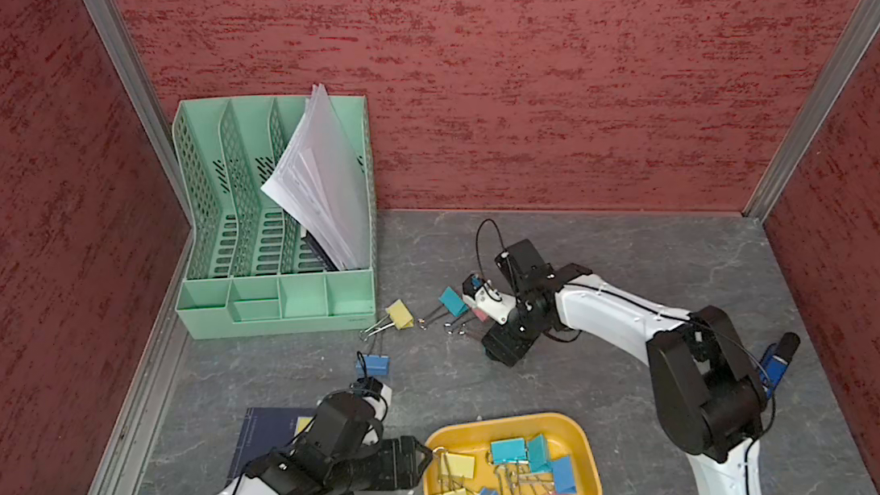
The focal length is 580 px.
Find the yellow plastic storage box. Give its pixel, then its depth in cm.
(511, 478), 87.8 cm
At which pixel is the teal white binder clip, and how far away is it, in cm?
(504, 452), 89.1 cm
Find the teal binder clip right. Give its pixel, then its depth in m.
(539, 447), 0.886 m
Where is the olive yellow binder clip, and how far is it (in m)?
(455, 466), 0.867 m
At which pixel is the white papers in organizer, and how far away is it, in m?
(320, 176), 0.958 m
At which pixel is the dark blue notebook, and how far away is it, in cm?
(268, 428), 92.8 cm
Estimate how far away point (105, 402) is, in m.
0.956
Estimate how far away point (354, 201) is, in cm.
110.7
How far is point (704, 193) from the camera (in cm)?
123.7
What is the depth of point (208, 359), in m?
1.008
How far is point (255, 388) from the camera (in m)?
0.978
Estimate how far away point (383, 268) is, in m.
1.139
